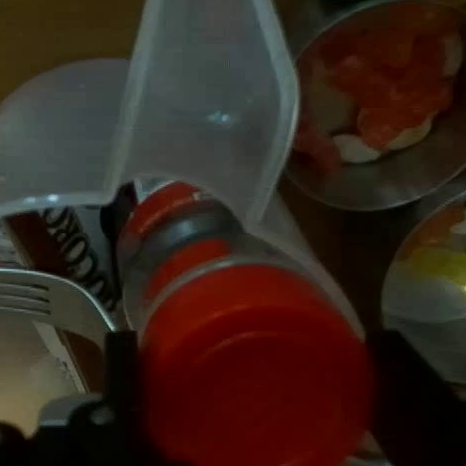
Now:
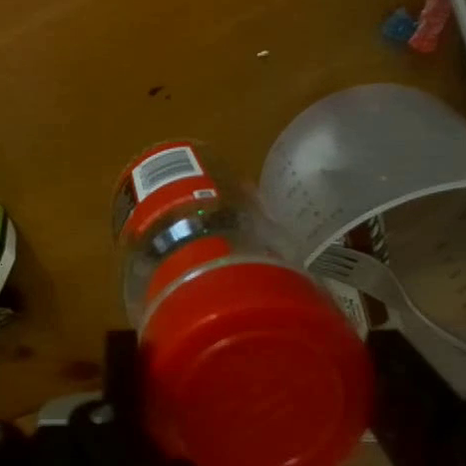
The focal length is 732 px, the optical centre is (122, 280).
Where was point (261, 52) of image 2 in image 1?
out of view
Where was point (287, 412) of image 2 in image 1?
moved
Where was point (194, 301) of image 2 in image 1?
moved
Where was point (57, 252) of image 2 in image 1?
out of view
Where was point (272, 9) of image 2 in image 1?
out of view
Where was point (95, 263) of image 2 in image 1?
out of view
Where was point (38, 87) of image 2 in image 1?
out of view
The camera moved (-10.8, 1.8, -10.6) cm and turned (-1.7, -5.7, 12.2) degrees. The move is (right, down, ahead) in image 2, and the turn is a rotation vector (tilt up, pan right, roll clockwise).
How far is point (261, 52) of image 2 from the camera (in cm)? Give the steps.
Same point in image 1: out of view, so can't triangulate
Estimated depth ≈ 35.7 cm
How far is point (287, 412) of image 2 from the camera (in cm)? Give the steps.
Same point in image 1: it moved, so can't triangulate
Estimated depth ≈ 14.9 cm
